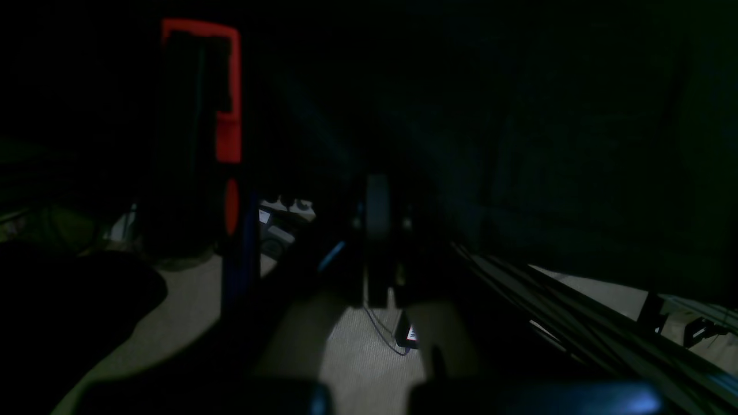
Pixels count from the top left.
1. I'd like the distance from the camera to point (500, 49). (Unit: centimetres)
About 15.5 cm.
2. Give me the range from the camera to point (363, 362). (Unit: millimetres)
About 985 mm.
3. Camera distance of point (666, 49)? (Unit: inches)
About 6.7 in.
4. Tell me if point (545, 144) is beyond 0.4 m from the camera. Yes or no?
No.
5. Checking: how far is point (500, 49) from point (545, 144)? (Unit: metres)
About 0.055 m.
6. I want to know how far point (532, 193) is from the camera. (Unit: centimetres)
About 17.2 cm.
